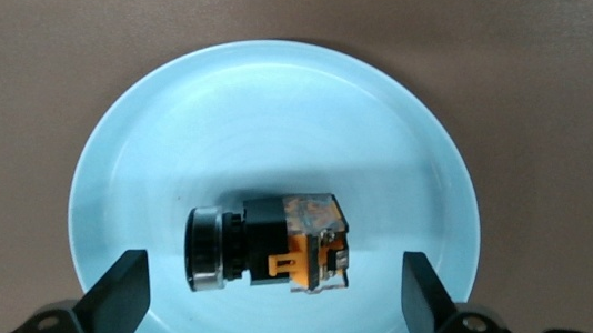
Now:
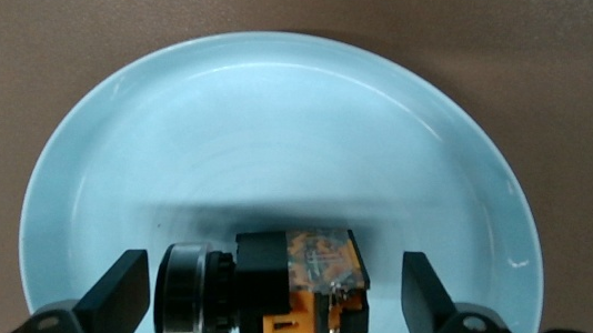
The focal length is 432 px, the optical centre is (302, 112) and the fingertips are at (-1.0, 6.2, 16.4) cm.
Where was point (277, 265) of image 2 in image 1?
[277, 219]
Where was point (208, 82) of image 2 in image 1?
[218, 81]
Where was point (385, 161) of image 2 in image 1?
[360, 139]
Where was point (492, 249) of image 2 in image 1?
[443, 205]
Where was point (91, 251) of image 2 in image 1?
[124, 220]
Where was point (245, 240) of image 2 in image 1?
[250, 205]
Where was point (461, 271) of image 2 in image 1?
[420, 223]
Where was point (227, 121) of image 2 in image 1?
[233, 111]
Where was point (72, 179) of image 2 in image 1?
[108, 163]
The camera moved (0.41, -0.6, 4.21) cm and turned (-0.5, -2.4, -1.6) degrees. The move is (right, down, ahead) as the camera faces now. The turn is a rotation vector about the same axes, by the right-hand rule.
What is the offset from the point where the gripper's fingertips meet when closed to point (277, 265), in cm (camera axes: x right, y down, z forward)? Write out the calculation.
In image 1: (277, 219)
Lens distortion: small
Corrected for the turn = (277, 219) rotated by (0.5, 2.4, 1.6) degrees = (292, 214)
Disparity in y = 214 - 265 = -51 px
Pixels from centre = 214 - 112 = 102 px
Depth = (focal length × move down - pixels from centre × move ahead) / disparity = (432 × (-0.6) - 102 × 4.21) / (-51) = (-259.2 - 429.42) / (-51) = -688.62 / (-51) = 13.5 cm
Right of the camera = (x - centre x) × depth / focal length = (277 - 302) × 13.5 / 432 = -0.8 cm
Down from the camera = (y - centre y) × depth / focal length = (265 - 112) × 13.5 / 432 = 4.8 cm
Offset = (right, down, depth) - fingertips = (-0.8, 4.8, 13.5) - (-1.0, 6.2, 16.4) = (0.2, -1.4, -2.9) cm
Between the fingers? maybe
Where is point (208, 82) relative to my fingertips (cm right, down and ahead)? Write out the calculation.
In image 1: (218, 81)
Lens distortion: small
Corrected for the turn = (218, 81) rotated by (0.5, 2.4, 1.6) degrees = (238, 75)
Disparity in x = 238 - 208 = 30 px
Pixels from centre = 238 - 302 = -64 px
Depth = (focal length × move right - pixels from centre × move ahead) / disparity = (432 × 0.41 - (-64) × 4.21) / 30 = (177.12 - (-269.44)) / 30 = 446.56 / 30 = 14.9 cm
Right of the camera = (x - centre x) × depth / focal length = (208 - 302) × 14.9 / 432 = -3.2 cm
Down from the camera = (y - centre y) × depth / focal length = (82 - 112) × 14.9 / 432 = -1.0 cm
Offset = (right, down, depth) - fingertips = (-3.2, -1.0, 14.9) - (-1.0, 6.2, 16.4) = (-2.2, -7.2, -1.5) cm
Between the fingers? no
